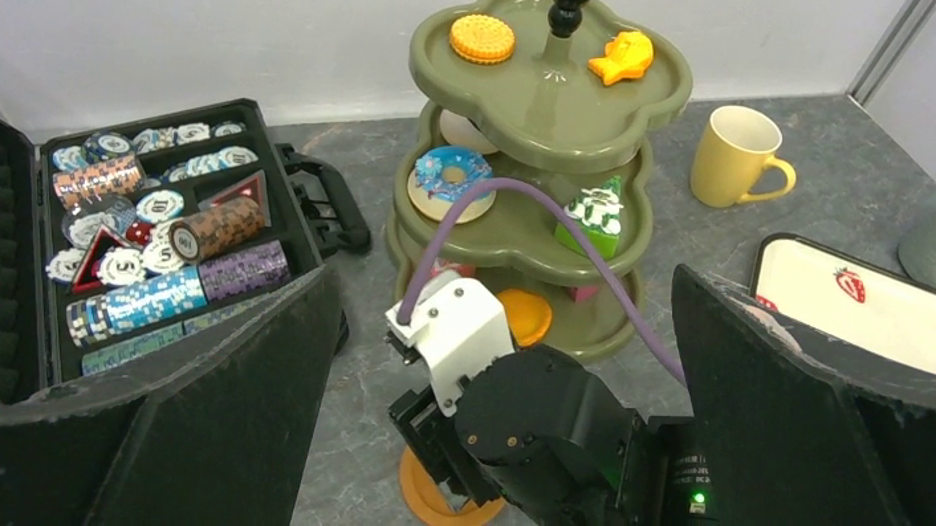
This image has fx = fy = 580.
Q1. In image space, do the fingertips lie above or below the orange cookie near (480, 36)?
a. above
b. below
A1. b.

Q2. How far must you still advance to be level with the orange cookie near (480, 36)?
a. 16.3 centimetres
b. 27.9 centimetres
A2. b.

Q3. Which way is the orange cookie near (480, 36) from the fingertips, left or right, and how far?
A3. 1.8 centimetres left

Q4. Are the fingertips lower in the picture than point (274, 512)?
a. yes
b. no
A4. b.

